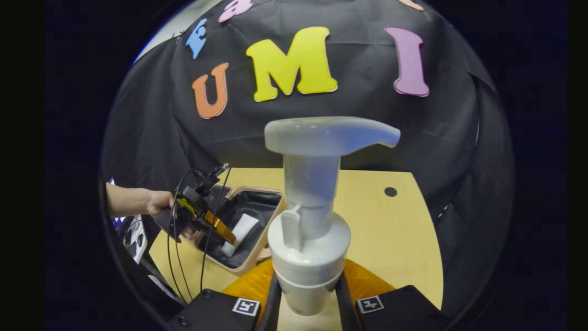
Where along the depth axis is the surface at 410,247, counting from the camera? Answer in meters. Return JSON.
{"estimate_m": 0.386}
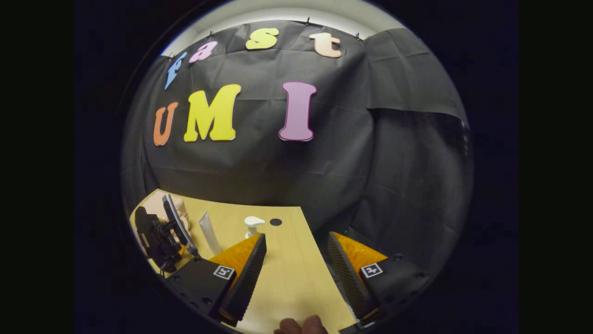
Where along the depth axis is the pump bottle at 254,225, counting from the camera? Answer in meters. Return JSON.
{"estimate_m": 0.360}
